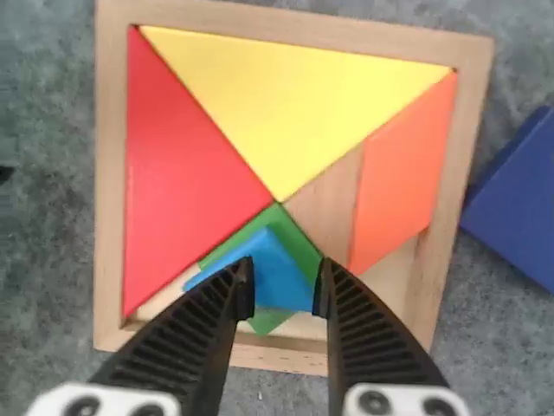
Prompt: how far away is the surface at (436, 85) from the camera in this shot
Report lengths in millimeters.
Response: 124 millimeters.

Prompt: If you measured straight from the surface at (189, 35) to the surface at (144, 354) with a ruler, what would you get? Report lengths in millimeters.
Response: 93 millimeters.

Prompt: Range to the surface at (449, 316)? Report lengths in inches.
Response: 5.9 inches.

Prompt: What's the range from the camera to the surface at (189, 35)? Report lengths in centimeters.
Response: 12.3 centimeters.

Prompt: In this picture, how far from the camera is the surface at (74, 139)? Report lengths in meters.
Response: 0.138 meters.

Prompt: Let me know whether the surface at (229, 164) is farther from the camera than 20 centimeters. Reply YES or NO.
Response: NO.

